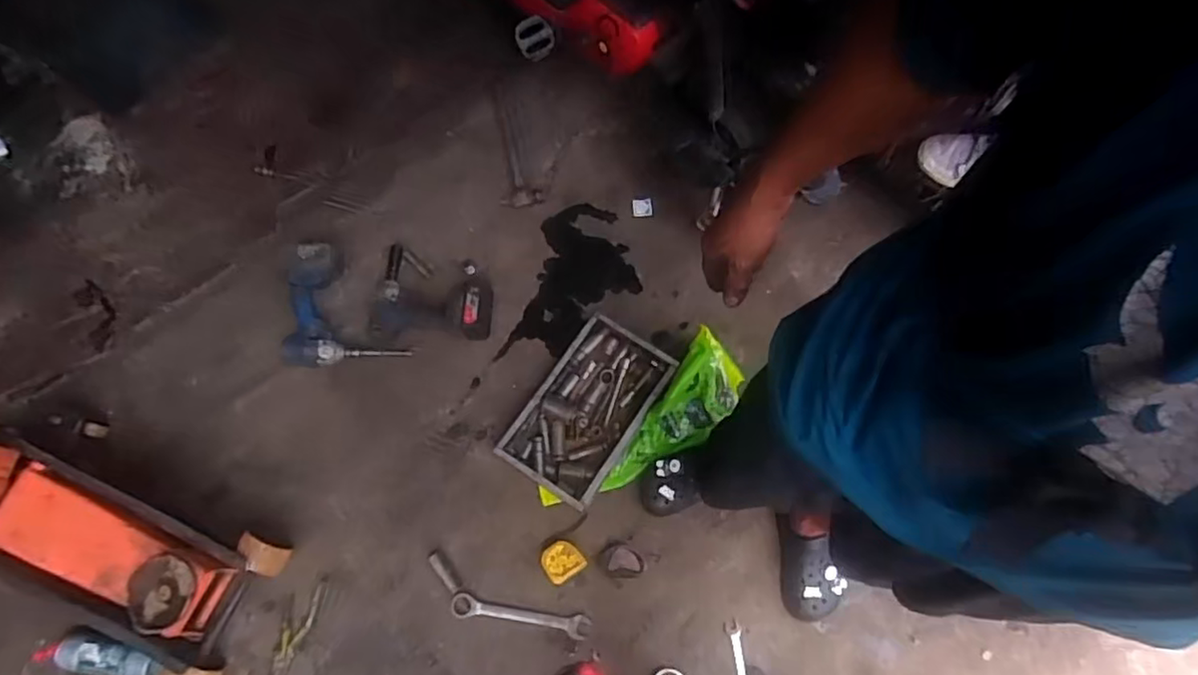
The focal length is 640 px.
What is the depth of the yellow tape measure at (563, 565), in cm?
118.3
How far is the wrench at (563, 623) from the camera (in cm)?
116.4
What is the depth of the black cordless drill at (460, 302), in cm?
131.7
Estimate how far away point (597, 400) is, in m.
1.214
